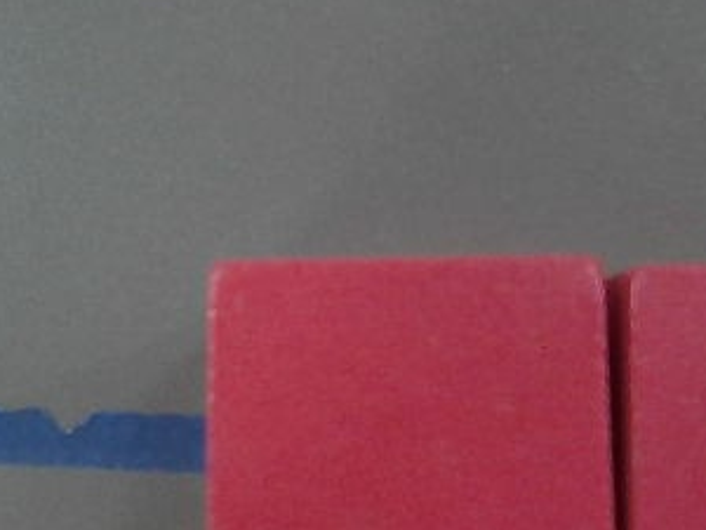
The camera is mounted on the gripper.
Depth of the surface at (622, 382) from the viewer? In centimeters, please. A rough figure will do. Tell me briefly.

In camera coordinates, the surface at (622, 382) has a depth of 14 centimeters.

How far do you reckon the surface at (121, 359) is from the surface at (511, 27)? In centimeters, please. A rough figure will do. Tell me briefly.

The distance separating the surface at (121, 359) and the surface at (511, 27) is roughly 9 centimeters.

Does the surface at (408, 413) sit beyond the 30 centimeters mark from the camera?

No

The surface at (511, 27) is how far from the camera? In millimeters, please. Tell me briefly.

Relative to the camera, the surface at (511, 27) sits at a depth of 193 millimeters.

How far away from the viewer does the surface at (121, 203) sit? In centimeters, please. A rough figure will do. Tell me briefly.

Measured from the camera, the surface at (121, 203) is 19 centimeters away.

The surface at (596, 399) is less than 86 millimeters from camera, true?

No

